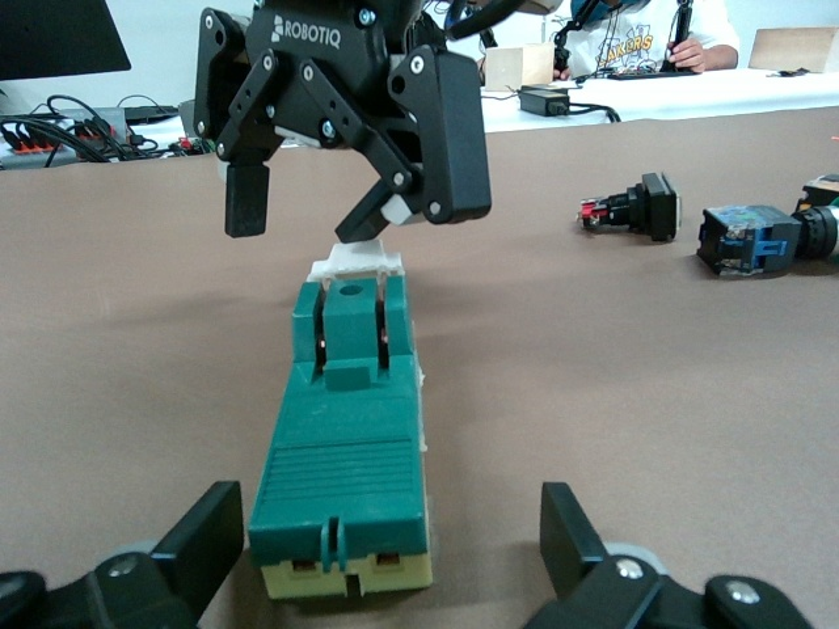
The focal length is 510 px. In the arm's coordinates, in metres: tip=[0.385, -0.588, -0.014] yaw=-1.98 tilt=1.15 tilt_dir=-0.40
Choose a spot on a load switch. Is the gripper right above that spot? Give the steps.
Load switch: pixel (346, 439)
Spot straight below the gripper: (391, 512)
Error right in the picture ~ -0.009 m
Error up in the picture ~ -0.006 m, ignoring height (the point only appears above the landing spot because of the viewpoint)
Picture right, in the arm's axes = (cos(yaw), sin(yaw)) = (cos(-1.98), sin(-1.98)) = (-0.398, -0.917)
Picture up, in the arm's axes = (-sin(yaw), cos(yaw)) = (0.917, -0.398)
Move = error right * picture right + error up * picture up = -0.009 * (-0.398, -0.917) + (-0.006) * (0.917, -0.398) = (-0.002, 0.011) m
New position = tip + move = (0.385, -0.588) + (-0.002, 0.011) = (0.383, -0.577) m
Distance to move = sqrt((-0.002)**2 + 0.011**2) = 0.011 m
Lined up (within 0.02 m)? 0.011 < 0.02, so yes
